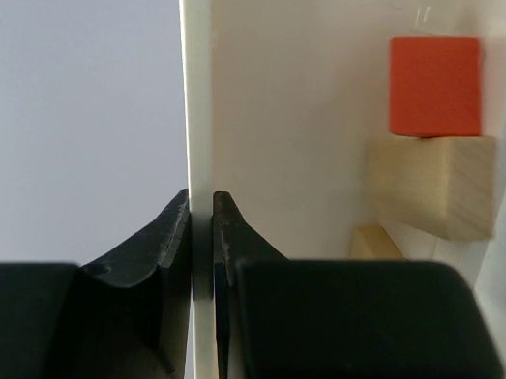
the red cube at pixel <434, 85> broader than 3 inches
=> nope
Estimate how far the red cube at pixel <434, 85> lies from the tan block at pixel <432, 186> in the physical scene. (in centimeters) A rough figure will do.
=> about 4 centimeters
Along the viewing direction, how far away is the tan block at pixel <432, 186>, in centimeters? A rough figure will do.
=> about 16 centimeters
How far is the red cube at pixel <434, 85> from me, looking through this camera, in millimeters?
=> about 160 millimeters
